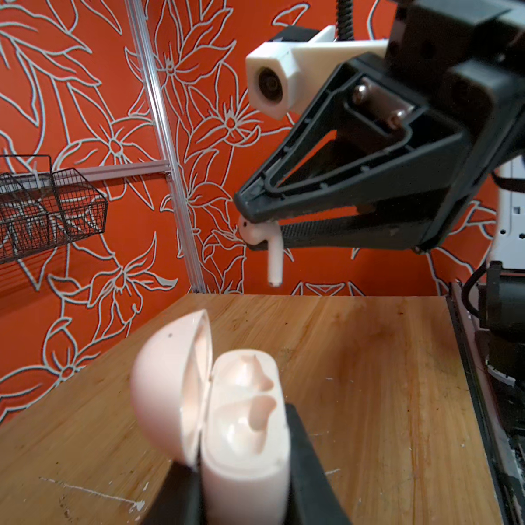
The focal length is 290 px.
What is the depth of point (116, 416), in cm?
48.4
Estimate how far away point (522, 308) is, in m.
0.34
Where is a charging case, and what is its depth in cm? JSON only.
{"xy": [213, 411], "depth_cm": 7.2}
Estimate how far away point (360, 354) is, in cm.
50.4
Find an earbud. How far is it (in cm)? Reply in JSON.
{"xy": [260, 232], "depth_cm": 13.3}
